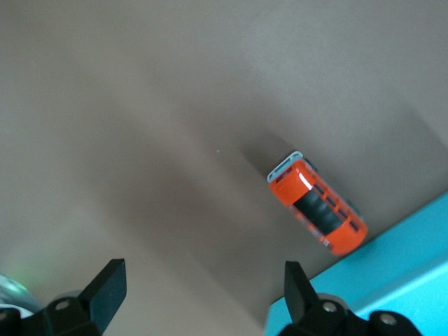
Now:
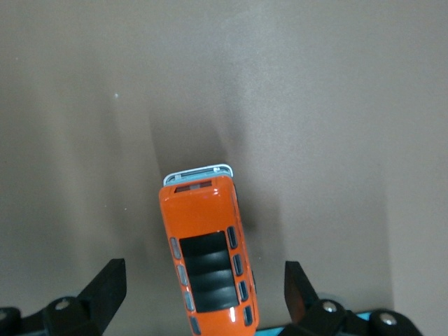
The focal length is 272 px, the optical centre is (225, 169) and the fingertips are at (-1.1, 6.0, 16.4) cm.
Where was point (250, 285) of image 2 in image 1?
[347, 208]
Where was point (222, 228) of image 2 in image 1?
[311, 187]
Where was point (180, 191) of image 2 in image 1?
[279, 180]
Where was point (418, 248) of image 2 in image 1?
out of view
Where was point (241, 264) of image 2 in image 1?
[332, 200]
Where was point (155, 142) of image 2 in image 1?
[251, 161]
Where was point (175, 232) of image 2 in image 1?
[288, 202]
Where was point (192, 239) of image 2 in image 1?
[298, 201]
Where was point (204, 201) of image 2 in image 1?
[294, 178]
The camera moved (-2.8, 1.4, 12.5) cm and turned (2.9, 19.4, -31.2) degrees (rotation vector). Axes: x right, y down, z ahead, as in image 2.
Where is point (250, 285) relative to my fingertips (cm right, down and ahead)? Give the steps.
Match in image 1: (347, 208)
Lens distortion: small
Corrected for the turn = (347, 208) rotated by (-2.9, -19.4, 31.2) degrees = (214, 249)
Disparity in x = 214 − 250 = -36 px
Pixels from centre = 214 − 225 = -11 px
Depth = (focal length × move right − pixels from centre × move ahead) ÷ disparity = (272 × (-2.8) − (-11) × 12.5) ÷ (-36) = (-761.6 − (-137.5)) ÷ (-36) = -624.1 ÷ (-36) = 17.3 cm
Right of the camera = (x − centre x) × depth ÷ focal length = (250 − 225) × 17.3 ÷ 272 = 1.6 cm
Down from the camera = (y − centre y) × depth ÷ focal length = (285 − 169) × 17.3 ÷ 272 = 7.4 cm
Offset = (right, down, depth) − fingertips = (1.6, 7.4, 17.3) − (-1.1, 6.0, 16.4) = (2.7, 1.4, 0.9) cm
Between the fingers? maybe
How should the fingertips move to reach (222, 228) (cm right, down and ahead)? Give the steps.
Match in image 1: (311, 187)
Lens distortion: small
Corrected for the turn = (311, 187) rotated by (-2.9, -19.4, 31.2) degrees = (196, 216)
Disparity in x = 196 − 222 = -26 px
Pixels from centre = 196 − 225 = -29 px
Depth = (focal length × move right − pixels from centre × move ahead) ÷ disparity = (272 × (-2.8) − (-29) × 12.5) ÷ (-26) = (-761.6 − (-362.5)) ÷ (-26) = -399.1 ÷ (-26) = 15.4 cm
Right of the camera = (x − centre x) × depth ÷ focal length = (222 − 225) × 15.4 ÷ 272 = -0.2 cm
Down from the camera = (y − centre y) × depth ÷ focal length = (228 − 169) × 15.4 ÷ 272 = 3.3 cm
Offset = (right, down, depth) − fingertips = (-0.2, 3.3, 15.4) − (-1.1, 6.0, 16.4) = (0.9, -2.7, -1.0) cm
Between the fingers? no
